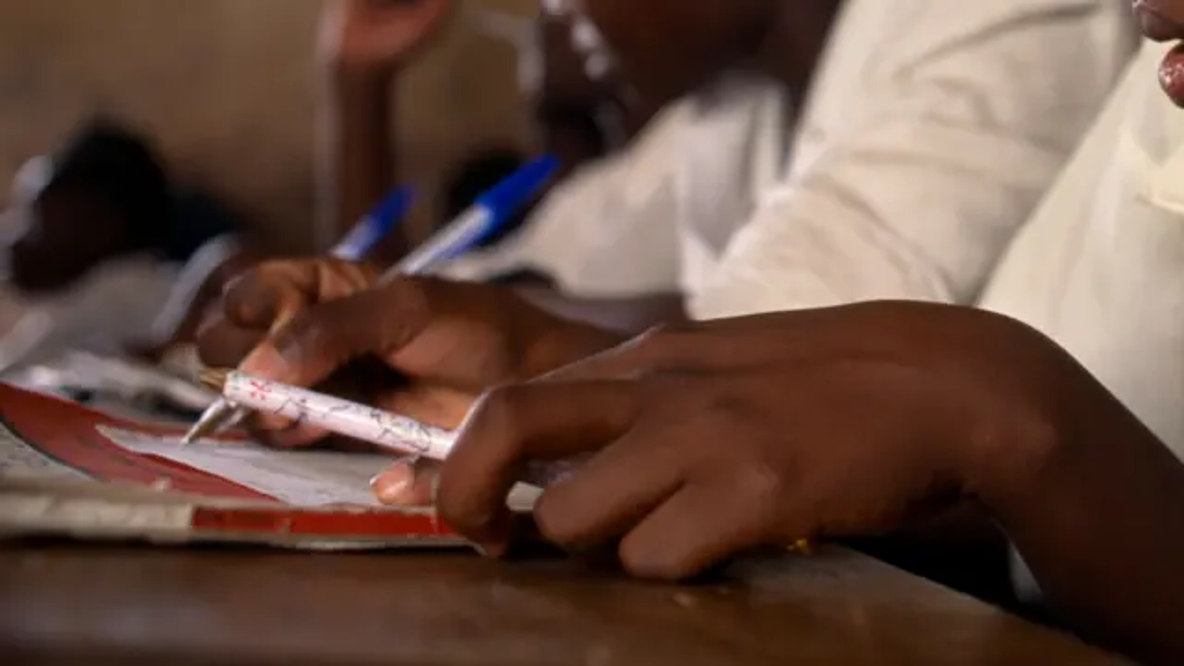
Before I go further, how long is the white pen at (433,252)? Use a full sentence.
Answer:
A ruler laid along the white pen at (433,252) would read about 5.6 inches.
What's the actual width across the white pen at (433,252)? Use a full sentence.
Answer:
Measured across, the white pen at (433,252) comes to 0.3 inches.
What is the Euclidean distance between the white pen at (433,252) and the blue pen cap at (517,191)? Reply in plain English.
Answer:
Straight-line distance, the white pen at (433,252) to the blue pen cap at (517,191): 1.8 inches.
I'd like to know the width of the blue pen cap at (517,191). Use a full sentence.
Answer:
The width of the blue pen cap at (517,191) is 0.4 inches.
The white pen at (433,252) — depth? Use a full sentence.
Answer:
The white pen at (433,252) is at a depth of 24.3 inches.
